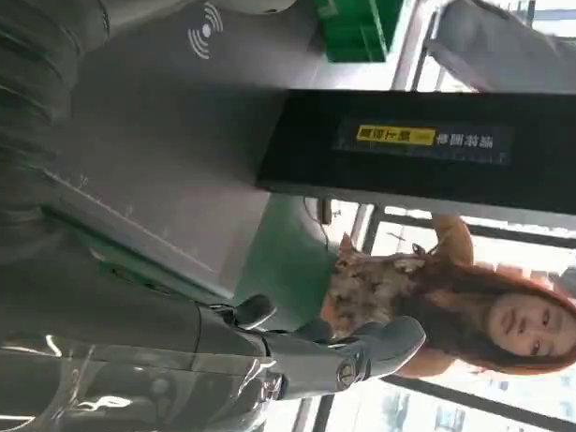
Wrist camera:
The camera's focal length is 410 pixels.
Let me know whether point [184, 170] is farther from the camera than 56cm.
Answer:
No.
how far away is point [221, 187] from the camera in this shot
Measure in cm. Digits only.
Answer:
47.6
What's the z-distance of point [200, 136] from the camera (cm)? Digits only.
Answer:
42.7
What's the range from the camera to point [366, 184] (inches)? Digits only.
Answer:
18.4
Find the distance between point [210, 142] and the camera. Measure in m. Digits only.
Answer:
0.444
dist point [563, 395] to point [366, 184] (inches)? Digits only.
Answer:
103.9
